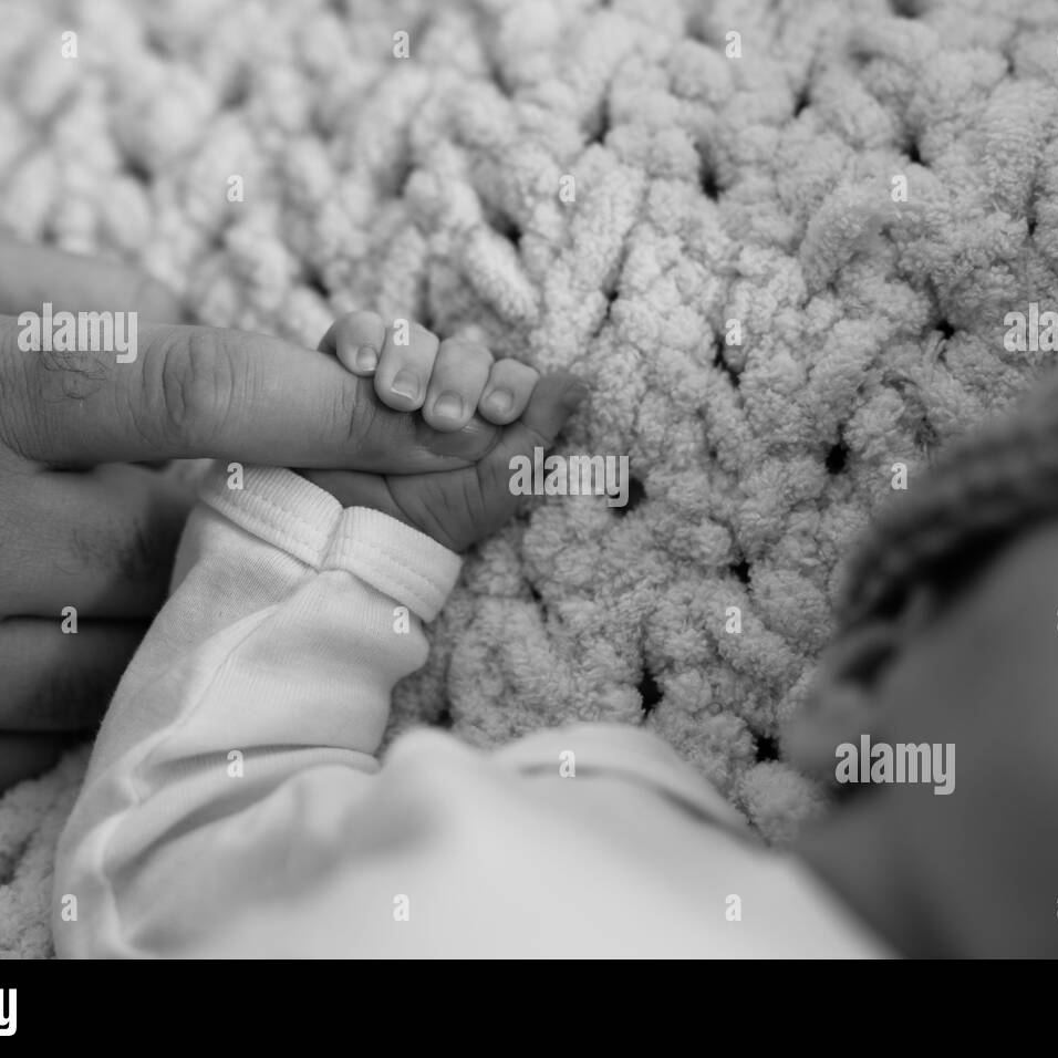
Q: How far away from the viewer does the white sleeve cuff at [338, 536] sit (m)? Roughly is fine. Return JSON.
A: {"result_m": 0.30}
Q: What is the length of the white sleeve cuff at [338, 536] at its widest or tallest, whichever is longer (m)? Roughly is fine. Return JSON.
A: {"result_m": 0.04}
